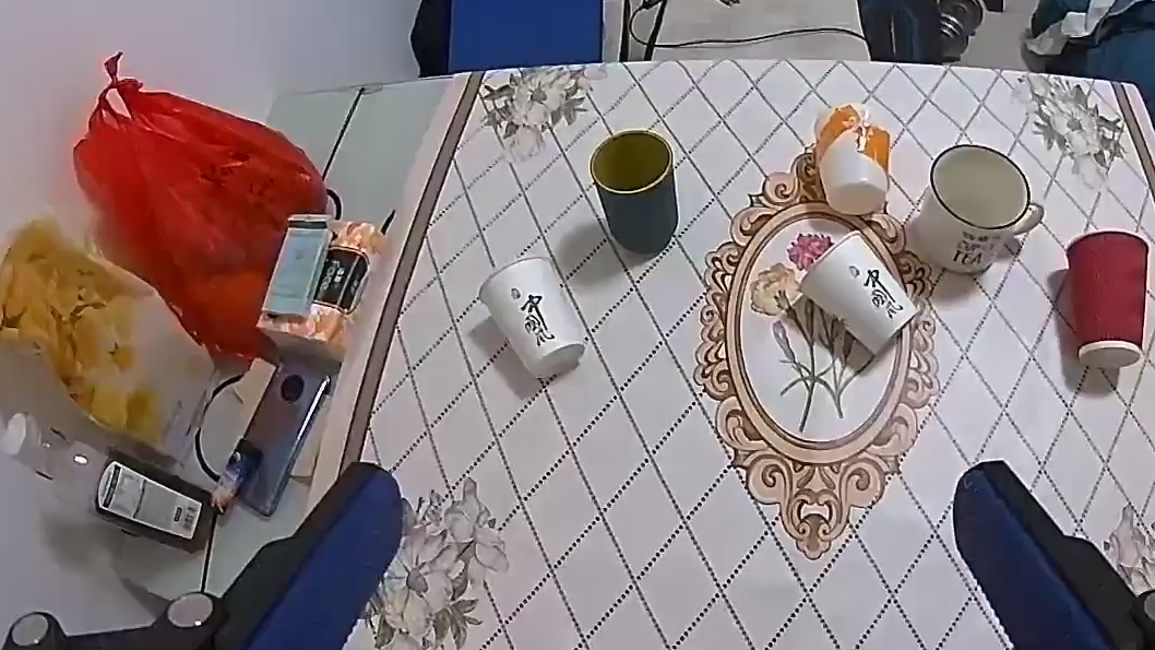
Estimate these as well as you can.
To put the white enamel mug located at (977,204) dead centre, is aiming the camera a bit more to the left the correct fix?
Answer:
No
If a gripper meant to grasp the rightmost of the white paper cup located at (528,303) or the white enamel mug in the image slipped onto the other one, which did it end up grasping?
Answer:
The white paper cup
